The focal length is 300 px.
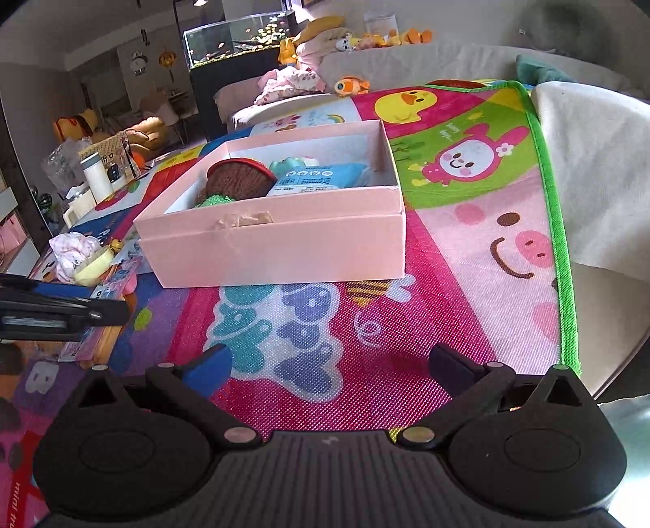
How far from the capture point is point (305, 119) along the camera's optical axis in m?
0.492

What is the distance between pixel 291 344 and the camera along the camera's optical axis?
0.571 feet

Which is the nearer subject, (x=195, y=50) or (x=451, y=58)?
(x=451, y=58)

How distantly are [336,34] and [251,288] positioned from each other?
2.021 metres

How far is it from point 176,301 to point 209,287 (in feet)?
0.098

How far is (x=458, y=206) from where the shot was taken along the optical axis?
0.856 feet

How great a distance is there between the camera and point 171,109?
303.1 centimetres

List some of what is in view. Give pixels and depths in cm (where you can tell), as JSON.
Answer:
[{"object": "white bottle", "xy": [96, 179], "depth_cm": 63.1}, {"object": "white blanket", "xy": [601, 162]}, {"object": "box", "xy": [276, 243], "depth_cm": 18.6}]

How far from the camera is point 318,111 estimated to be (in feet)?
1.642

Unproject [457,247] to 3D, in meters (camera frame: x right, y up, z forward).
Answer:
(0.099, 0.020, 0.219)

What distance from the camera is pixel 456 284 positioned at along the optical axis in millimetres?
190

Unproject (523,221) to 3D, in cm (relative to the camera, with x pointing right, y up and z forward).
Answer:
(16.5, 4.4, 21.6)

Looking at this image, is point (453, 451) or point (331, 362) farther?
point (331, 362)

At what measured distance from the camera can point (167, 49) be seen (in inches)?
142.25

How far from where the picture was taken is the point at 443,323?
16.8 cm

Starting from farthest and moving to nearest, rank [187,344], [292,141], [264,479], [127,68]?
1. [127,68]
2. [292,141]
3. [187,344]
4. [264,479]

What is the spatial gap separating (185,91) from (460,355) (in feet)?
16.454

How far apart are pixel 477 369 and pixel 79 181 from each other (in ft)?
4.090
